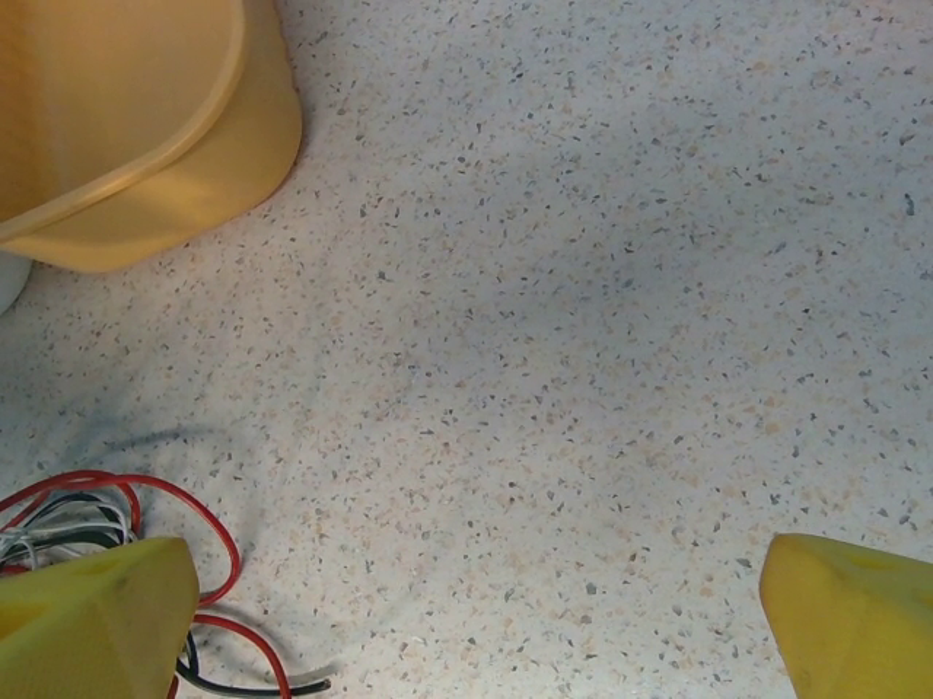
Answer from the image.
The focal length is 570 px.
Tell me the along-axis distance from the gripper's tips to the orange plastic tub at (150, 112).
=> around 24.2 cm
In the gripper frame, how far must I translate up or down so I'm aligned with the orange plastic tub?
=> 5.6 cm up
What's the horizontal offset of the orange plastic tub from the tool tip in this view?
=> 16.3 cm to the left
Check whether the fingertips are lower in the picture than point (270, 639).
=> no
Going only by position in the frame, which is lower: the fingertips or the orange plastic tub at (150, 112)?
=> the fingertips
